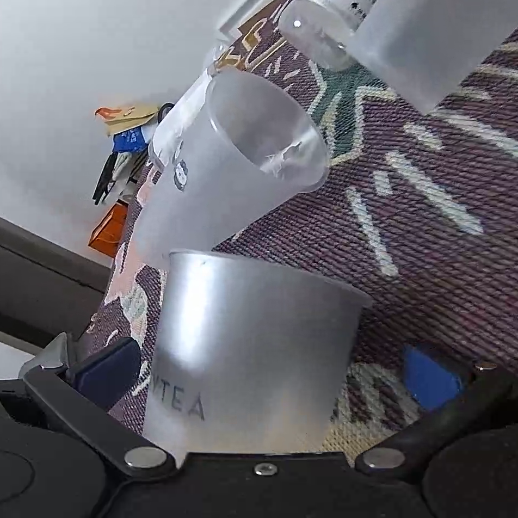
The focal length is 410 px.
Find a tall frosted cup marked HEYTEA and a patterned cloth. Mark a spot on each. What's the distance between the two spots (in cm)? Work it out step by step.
Tall frosted cup marked HEYTEA: pixel (256, 339), depth ≈ 12.6 cm
Patterned cloth: pixel (516, 226), depth ≈ 13.3 cm
Difference across the image ≈ 10.4 cm
Depth difference = 13.3 - 12.6 = 0.7 cm
Total distance = √(difference across the image² + depth difference²) = √(10.4² + 0.7²) = 10.4 cm
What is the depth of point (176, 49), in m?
1.70
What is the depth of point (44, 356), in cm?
158.7
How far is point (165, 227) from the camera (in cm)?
27.4
